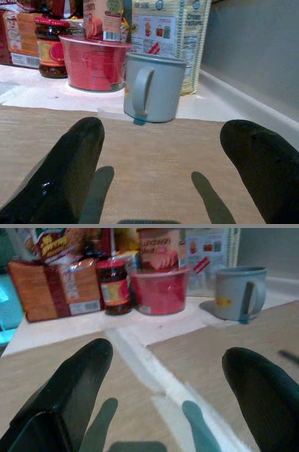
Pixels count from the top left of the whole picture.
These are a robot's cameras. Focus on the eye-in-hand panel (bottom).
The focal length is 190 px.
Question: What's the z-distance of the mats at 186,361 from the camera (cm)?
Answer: 23.4 cm

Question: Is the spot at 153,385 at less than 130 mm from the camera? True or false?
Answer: false

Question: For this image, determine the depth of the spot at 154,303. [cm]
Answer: 36.6 cm

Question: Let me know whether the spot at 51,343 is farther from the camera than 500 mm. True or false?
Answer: false

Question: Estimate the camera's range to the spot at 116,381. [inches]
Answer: 8.3 in

